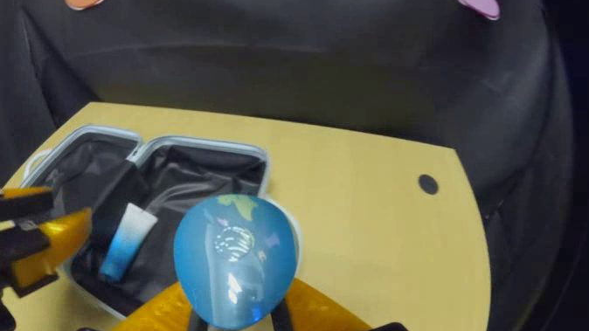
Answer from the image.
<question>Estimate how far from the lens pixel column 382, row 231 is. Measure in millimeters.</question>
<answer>Somewhere near 432 millimeters.</answer>
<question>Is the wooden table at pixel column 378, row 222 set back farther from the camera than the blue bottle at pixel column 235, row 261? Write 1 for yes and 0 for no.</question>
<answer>1</answer>
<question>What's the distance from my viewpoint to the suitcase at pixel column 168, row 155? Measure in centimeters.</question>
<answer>The suitcase at pixel column 168, row 155 sits about 46.5 centimeters away.</answer>
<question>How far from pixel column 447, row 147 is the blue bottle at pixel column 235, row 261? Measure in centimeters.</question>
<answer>Roughly 67.8 centimeters.</answer>
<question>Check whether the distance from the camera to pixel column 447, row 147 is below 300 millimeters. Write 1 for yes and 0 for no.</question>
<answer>0</answer>
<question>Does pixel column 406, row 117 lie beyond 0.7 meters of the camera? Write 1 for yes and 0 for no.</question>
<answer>0</answer>
